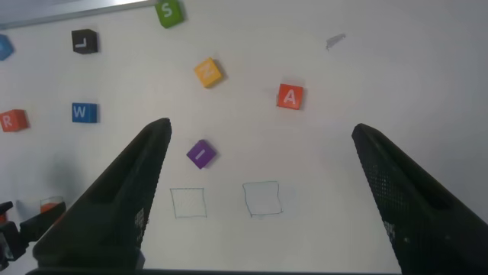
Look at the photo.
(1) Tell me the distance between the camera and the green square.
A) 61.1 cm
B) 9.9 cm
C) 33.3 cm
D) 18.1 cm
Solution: C) 33.3 cm
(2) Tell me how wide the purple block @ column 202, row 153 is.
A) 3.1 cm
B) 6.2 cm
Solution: A) 3.1 cm
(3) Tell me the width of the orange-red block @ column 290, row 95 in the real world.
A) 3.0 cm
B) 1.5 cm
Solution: A) 3.0 cm
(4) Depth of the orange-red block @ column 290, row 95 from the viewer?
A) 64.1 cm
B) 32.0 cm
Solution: B) 32.0 cm
